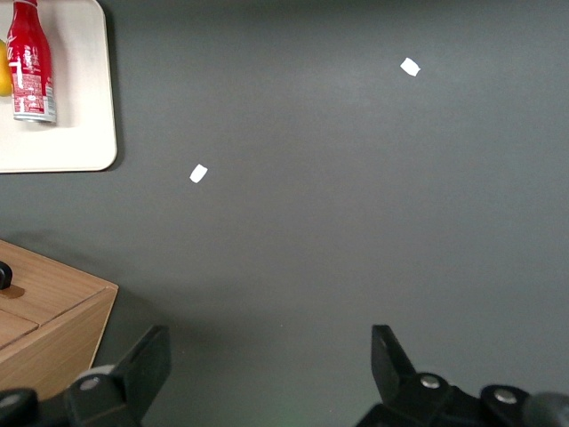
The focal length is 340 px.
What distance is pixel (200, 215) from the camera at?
Approx. 0.57 m.
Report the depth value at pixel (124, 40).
Approx. 0.54 m.
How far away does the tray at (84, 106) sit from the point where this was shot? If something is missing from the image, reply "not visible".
Approx. 0.55 m.
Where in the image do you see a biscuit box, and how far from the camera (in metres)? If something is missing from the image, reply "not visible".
not visible
